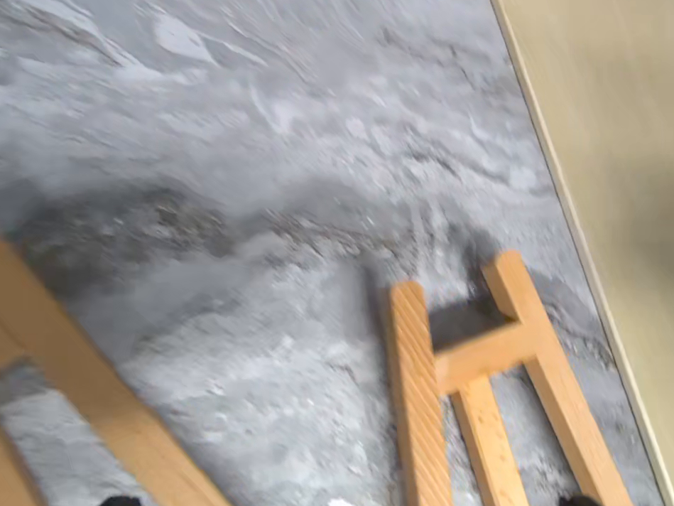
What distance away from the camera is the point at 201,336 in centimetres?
23.2

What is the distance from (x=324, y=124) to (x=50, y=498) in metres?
0.216

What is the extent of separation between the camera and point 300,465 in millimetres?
231

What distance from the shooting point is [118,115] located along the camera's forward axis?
247mm

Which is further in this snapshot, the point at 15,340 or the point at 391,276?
the point at 391,276

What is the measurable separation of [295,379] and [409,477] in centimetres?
7.0

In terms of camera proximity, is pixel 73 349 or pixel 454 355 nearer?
pixel 73 349

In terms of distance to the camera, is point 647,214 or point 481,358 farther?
point 647,214

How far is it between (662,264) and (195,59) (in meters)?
0.348

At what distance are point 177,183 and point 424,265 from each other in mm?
143

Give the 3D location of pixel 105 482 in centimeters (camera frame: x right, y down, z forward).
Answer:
(-9.8, 9.1, 20.5)

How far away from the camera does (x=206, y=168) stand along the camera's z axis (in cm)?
25.4

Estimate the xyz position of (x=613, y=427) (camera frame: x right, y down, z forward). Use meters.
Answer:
(0.176, 0.104, 0.297)

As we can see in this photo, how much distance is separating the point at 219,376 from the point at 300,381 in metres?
0.039

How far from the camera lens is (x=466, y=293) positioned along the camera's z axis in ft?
0.941

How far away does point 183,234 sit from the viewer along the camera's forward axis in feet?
0.793

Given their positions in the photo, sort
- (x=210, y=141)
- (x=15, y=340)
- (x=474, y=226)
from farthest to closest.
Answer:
(x=474, y=226), (x=210, y=141), (x=15, y=340)

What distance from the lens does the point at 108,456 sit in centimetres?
20.8

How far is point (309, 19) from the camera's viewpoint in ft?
0.986

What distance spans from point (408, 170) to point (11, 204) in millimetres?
207

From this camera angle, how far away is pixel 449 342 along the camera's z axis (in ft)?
0.902

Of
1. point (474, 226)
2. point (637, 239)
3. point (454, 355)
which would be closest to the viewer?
point (454, 355)

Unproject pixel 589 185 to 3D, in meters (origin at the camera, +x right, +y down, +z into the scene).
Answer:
(0.185, -0.046, 0.343)
